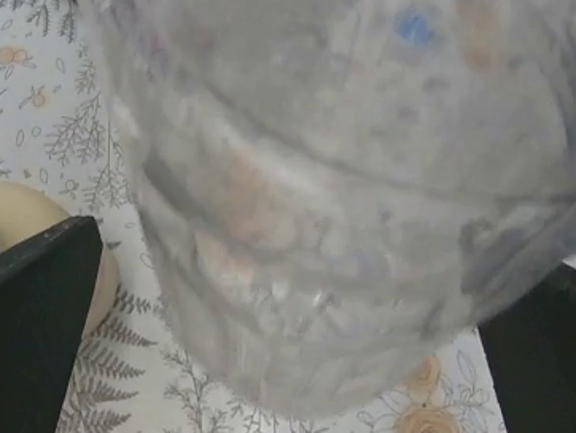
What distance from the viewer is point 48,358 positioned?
0.407 ft

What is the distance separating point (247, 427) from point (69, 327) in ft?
0.886

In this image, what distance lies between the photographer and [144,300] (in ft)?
1.297

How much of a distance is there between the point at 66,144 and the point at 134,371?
154mm

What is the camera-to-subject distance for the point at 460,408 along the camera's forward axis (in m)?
0.393

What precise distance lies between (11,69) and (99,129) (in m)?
0.077

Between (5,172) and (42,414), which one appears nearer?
(42,414)

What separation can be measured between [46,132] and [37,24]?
0.083 metres

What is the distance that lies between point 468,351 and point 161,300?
0.195m

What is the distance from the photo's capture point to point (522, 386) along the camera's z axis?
118mm

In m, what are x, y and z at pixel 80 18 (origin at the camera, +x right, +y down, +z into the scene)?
(-0.148, -0.141, 0.432)

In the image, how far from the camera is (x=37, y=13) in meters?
0.431

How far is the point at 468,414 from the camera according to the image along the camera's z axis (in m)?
0.393

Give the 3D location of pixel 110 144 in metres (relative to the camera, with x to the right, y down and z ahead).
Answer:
(-0.119, -0.049, 0.415)

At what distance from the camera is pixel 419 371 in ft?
1.300

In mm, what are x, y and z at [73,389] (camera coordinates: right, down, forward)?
(-128, 103, 383)

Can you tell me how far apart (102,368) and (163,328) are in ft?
0.139

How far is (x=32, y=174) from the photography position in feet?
1.337

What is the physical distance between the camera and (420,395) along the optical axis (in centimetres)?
39.3
